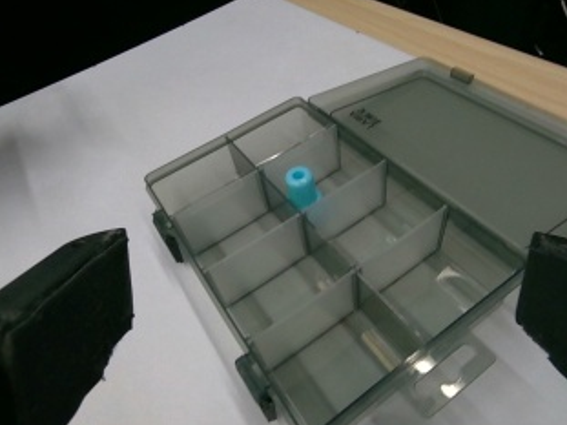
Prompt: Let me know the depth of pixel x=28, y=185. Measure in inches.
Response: The camera is 14.1 inches from pixel x=28, y=185.

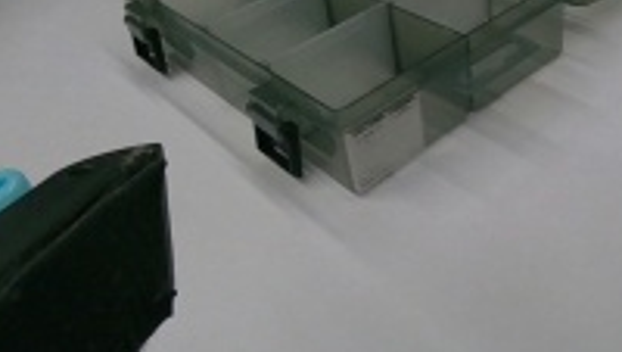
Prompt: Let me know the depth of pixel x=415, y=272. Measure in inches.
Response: The camera is 8.9 inches from pixel x=415, y=272.

